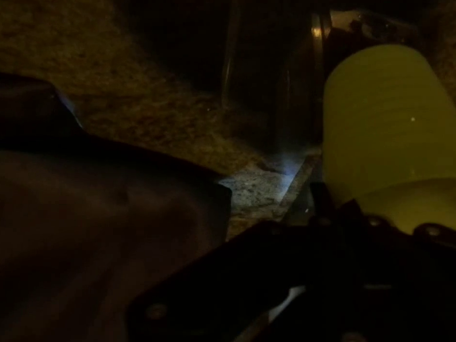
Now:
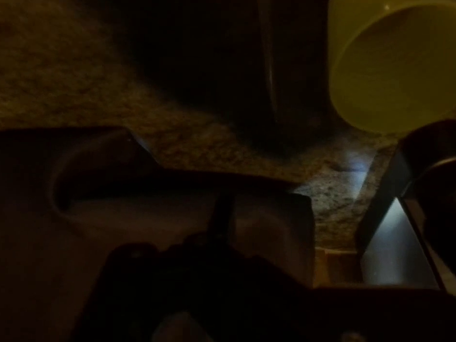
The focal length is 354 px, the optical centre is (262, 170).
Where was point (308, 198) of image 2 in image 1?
[230, 191]
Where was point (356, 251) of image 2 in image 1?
hidden
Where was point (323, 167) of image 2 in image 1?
[250, 163]
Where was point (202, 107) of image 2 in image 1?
[136, 80]
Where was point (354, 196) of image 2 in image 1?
[276, 197]
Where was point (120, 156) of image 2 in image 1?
[39, 112]
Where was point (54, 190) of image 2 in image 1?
out of view
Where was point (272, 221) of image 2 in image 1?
[189, 206]
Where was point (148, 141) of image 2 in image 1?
[74, 103]
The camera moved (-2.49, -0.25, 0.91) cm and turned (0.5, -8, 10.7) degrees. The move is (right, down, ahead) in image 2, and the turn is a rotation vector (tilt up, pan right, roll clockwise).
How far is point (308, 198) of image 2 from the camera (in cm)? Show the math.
Match in image 1: (230, 191)
Lens distortion: small
Corrected for the turn = (230, 191) rotated by (-0.5, 8, -10.7) degrees = (284, 195)
Parallax in x = 284 − 308 = -24 px
Pixels from centre = 284 − 262 = 22 px
Depth = (focal length × move right − pixels from centre × move ahead) ÷ parallax = (354 × (-2.49) − 22 × 0.91) ÷ (-24) = (-881.46 − 20.02) ÷ (-24) = -901.48 ÷ (-24) = 37.6 cm
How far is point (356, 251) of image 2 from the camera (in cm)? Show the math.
Match in image 1: hidden, so can't triangulate
Estimated depth ≈ 48.6 cm
